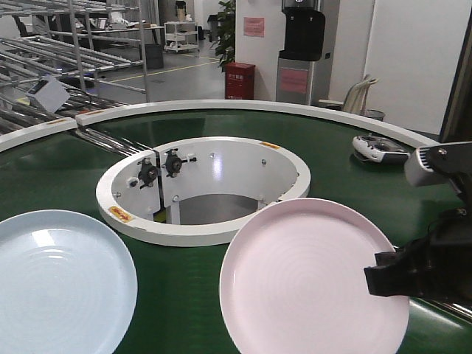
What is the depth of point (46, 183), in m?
1.133
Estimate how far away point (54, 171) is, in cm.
120.8
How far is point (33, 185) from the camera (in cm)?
112.4
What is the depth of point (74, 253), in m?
0.414
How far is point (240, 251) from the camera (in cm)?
40.5
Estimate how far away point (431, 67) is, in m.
3.142
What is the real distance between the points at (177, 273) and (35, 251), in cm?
39.1
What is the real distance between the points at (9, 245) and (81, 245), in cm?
7.2
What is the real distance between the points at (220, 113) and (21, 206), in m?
1.033
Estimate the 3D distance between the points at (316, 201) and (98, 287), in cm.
26.0
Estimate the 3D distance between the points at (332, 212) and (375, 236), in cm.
5.1
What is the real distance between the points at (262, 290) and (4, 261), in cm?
27.7
